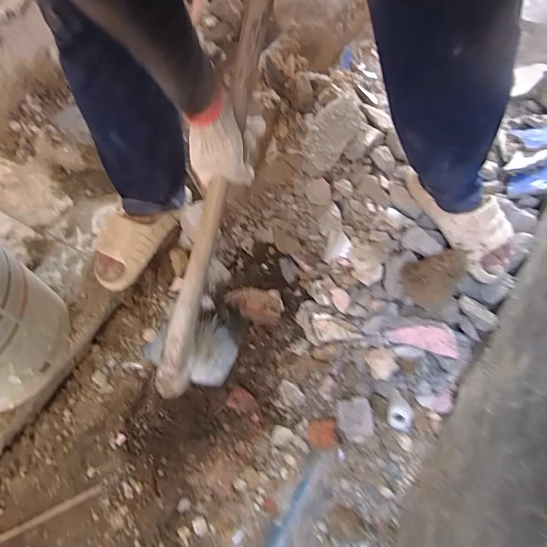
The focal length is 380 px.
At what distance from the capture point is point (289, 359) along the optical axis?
32.41 inches

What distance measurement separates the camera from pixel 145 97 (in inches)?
21.70

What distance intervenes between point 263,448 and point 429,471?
325 millimetres

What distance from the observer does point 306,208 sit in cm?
89.4

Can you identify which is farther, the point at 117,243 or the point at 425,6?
the point at 117,243

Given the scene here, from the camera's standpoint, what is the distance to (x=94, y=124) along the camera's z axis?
0.584 m

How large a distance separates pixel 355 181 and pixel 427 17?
0.366 m

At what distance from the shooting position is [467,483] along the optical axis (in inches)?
21.86

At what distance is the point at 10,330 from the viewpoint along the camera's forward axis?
1.855 feet

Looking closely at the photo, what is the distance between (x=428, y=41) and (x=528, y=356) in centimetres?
47.8

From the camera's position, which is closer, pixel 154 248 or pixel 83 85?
pixel 83 85

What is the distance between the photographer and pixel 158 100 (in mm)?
564

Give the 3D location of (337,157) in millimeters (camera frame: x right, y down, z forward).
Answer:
(140, -257, 842)

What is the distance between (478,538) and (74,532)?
0.697 meters

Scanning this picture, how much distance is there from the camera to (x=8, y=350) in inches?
22.63

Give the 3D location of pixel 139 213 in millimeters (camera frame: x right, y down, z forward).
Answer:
(-279, -125, 768)

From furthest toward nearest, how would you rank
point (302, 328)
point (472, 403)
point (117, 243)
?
1. point (302, 328)
2. point (117, 243)
3. point (472, 403)

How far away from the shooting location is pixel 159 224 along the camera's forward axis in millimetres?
789

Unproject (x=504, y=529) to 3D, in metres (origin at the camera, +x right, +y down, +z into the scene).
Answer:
(0.261, 0.290, 0.435)

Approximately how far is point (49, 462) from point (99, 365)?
19.9 centimetres

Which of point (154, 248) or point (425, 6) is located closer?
point (425, 6)

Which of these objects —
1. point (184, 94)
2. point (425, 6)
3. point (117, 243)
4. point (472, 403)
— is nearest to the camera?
point (184, 94)

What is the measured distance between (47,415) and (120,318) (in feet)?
0.770
